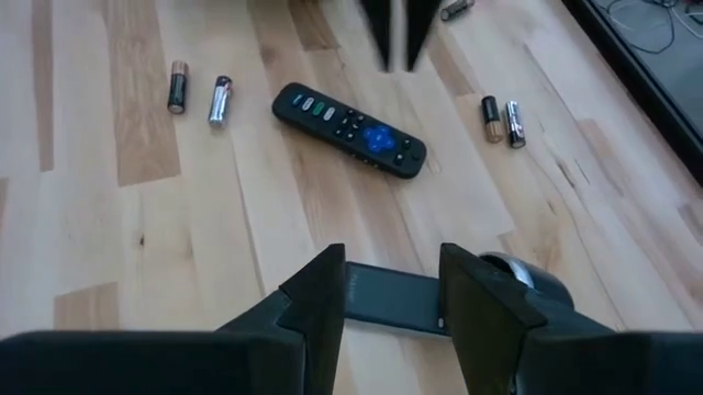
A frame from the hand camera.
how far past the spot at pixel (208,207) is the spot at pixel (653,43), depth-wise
approx. 1.681 metres
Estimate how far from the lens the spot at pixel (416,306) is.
approx. 0.247 metres
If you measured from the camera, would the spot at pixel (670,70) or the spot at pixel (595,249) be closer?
the spot at pixel (595,249)
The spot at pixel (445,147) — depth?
approx. 0.336 metres
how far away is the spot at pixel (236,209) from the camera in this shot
approx. 0.281 metres
